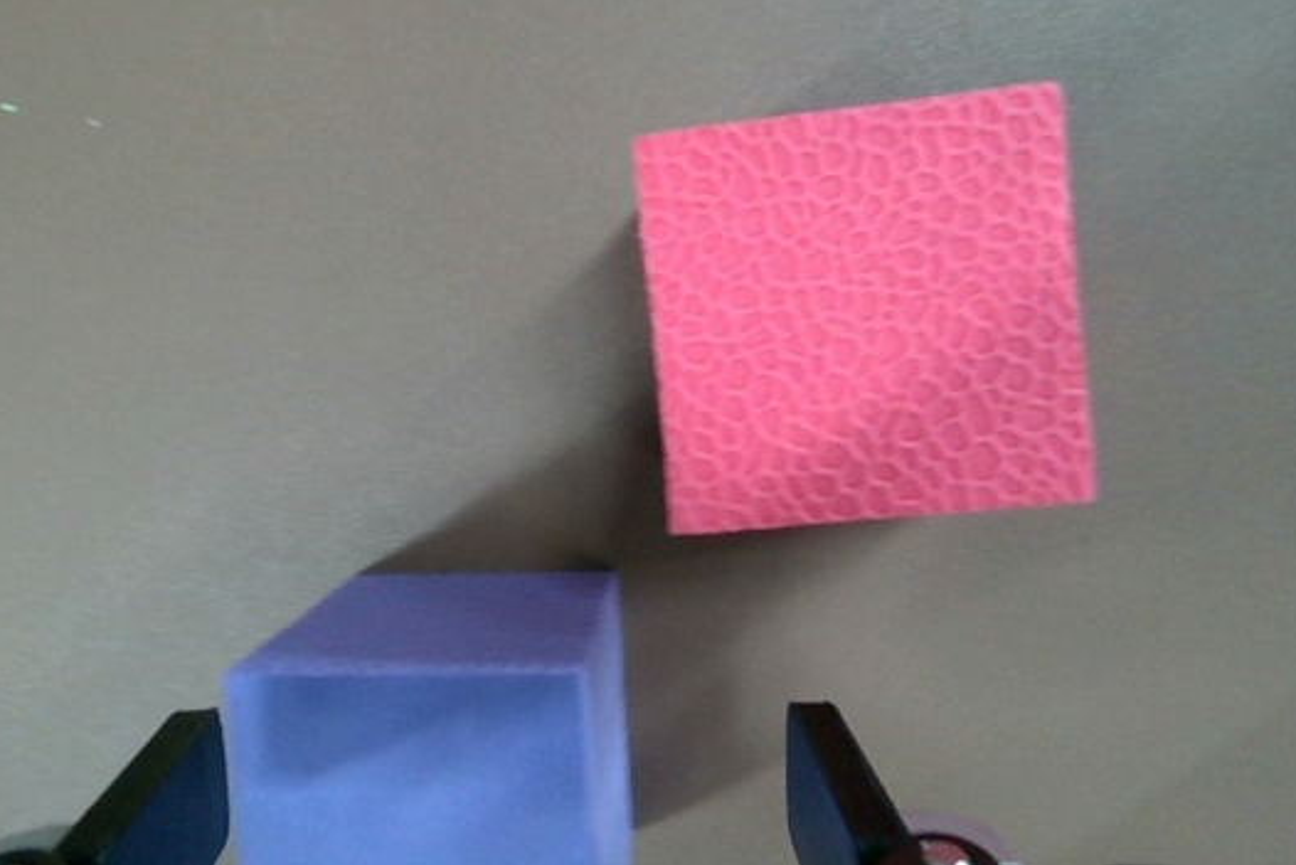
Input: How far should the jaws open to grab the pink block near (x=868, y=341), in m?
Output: 0.059 m.
